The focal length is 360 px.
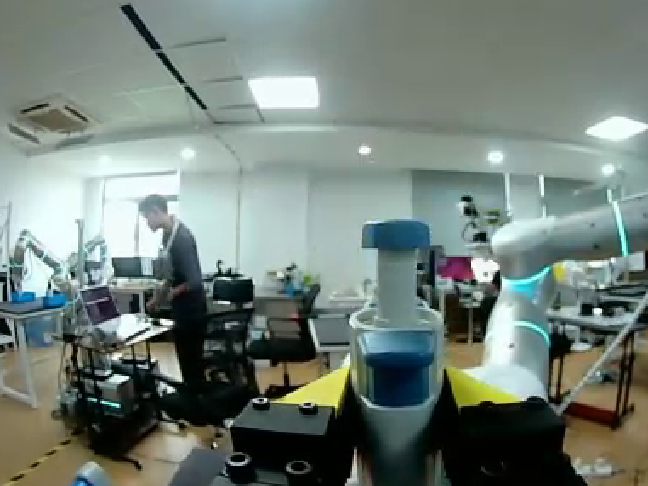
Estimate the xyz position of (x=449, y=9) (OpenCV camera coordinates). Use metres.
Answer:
(0.702, -1.443, 1.776)

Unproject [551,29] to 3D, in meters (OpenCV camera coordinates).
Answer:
(1.438, -1.445, 1.732)

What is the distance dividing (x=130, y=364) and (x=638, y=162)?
22.652 ft

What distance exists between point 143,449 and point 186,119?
319.2cm

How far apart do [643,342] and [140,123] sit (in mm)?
6153

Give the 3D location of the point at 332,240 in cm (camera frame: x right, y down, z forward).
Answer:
(12.1, -3.5, 517.4)

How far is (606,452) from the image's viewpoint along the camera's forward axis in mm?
1325

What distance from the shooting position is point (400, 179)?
17.040 feet

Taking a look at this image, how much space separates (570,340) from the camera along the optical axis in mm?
3521

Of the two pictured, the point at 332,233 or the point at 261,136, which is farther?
the point at 332,233

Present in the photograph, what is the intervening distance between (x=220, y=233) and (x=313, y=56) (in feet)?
10.979

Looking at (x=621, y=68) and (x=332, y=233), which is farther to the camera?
(x=332, y=233)

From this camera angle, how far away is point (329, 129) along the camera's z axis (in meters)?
3.839

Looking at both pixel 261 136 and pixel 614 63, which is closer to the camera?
pixel 614 63

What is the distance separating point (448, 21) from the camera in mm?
1905

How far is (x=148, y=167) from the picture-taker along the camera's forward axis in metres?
5.092

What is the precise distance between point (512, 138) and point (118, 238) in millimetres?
6180

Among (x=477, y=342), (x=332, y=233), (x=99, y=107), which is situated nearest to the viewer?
(x=99, y=107)

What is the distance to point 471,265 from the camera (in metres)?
5.222

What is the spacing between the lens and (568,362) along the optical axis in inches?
119.33

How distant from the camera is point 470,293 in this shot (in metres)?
4.731

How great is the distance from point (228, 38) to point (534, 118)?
3.196m

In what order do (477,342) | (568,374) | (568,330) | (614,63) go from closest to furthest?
(614,63), (568,374), (568,330), (477,342)
